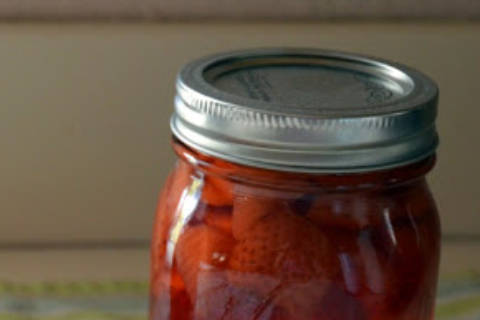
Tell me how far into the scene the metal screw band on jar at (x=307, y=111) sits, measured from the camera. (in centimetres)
53.0 centimetres
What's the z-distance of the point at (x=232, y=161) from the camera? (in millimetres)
542 millimetres
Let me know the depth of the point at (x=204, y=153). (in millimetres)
550 millimetres
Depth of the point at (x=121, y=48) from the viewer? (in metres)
0.739 metres
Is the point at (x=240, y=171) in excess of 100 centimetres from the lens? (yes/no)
no
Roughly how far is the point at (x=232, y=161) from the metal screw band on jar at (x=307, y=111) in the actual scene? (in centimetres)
2.5 centimetres
